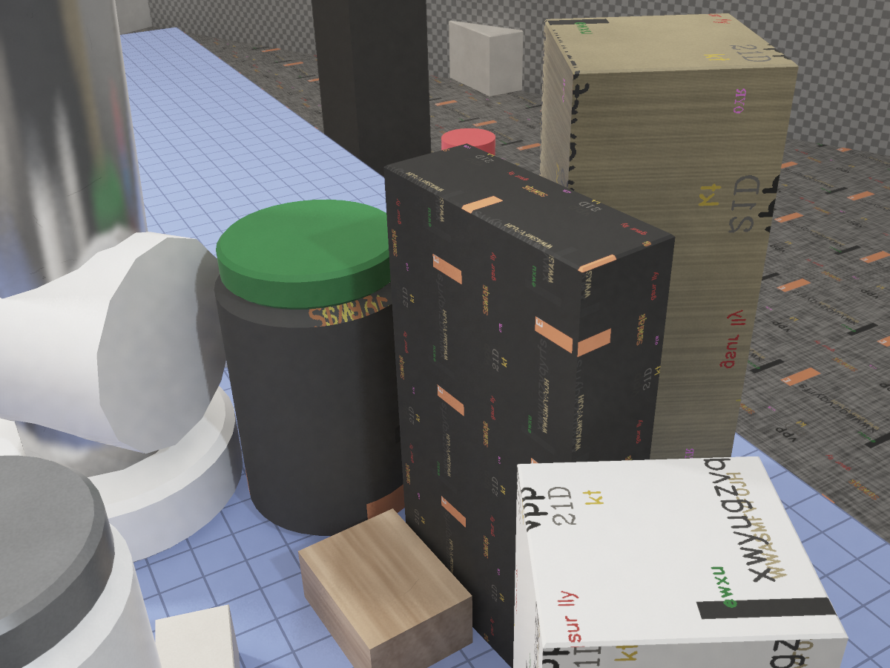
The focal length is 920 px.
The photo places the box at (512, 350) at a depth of 11.1 in.
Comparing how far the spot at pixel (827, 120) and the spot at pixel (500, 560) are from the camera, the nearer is the spot at pixel (500, 560).
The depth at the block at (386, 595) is 13.9 in.
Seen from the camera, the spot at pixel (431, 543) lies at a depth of 14.9 in.
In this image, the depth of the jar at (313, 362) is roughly 14.3 in.
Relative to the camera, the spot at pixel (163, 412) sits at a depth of 15.5 in.
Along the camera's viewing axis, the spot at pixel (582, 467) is 10.3 in out.
